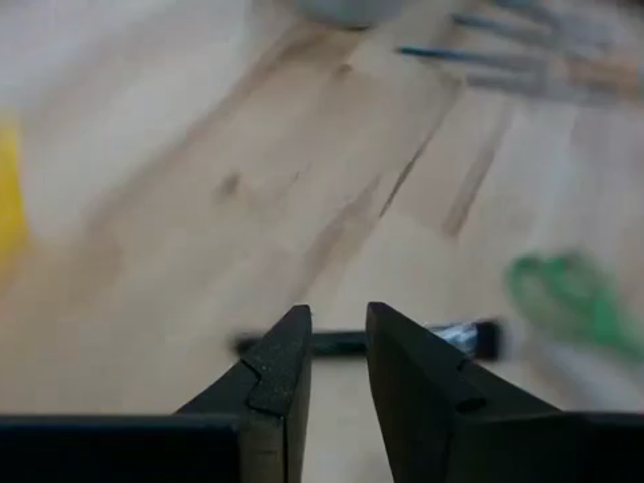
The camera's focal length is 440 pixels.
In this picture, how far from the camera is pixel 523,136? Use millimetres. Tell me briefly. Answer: From the viewpoint of this photo, pixel 523,136 is 327 millimetres away.
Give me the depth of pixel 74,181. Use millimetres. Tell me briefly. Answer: Pixel 74,181 lies at roughly 226 millimetres from the camera.
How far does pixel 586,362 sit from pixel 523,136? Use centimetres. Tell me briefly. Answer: From pixel 523,136 to pixel 586,362 it is 17.1 centimetres.
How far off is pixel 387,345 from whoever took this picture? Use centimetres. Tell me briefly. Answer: The distance from the camera to pixel 387,345 is 8.5 centimetres.
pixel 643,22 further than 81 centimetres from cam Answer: no
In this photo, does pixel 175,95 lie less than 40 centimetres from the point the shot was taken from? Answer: yes
